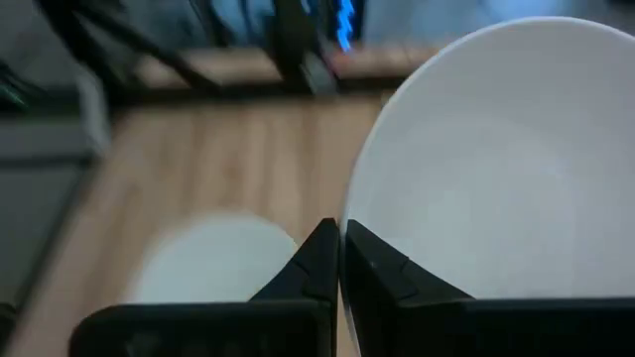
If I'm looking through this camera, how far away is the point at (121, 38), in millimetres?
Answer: 544 mm
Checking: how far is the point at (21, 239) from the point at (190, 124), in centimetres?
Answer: 31.2 cm
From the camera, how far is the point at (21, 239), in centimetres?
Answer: 48.2 cm
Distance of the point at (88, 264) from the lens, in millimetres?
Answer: 453 mm
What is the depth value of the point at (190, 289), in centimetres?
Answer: 29.9 cm
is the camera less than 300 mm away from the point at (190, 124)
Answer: no
